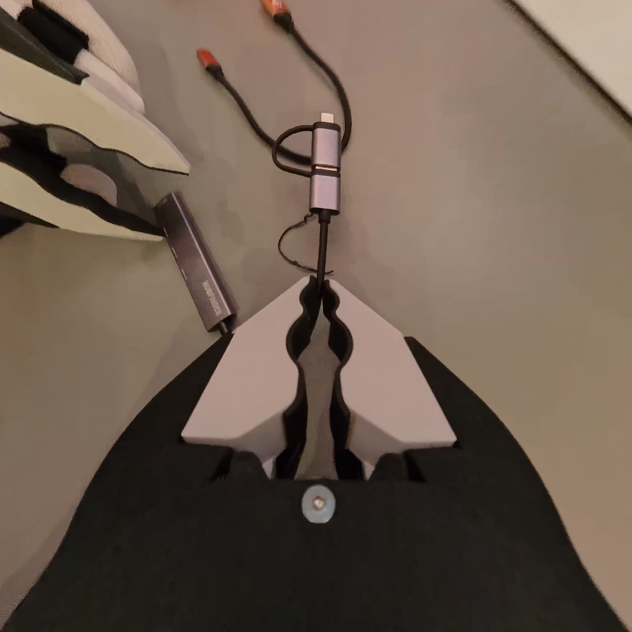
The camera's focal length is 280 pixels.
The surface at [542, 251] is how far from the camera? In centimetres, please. approximately 15.2 cm
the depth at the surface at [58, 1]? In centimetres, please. approximately 13.3 cm
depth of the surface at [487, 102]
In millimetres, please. approximately 168 mm
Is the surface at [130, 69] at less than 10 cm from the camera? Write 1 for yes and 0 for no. 0
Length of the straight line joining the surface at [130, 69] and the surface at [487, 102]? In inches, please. approximately 8.4 in
